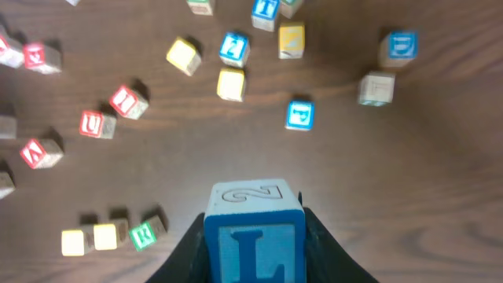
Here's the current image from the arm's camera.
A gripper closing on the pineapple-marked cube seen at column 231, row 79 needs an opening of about 1.3 inches.
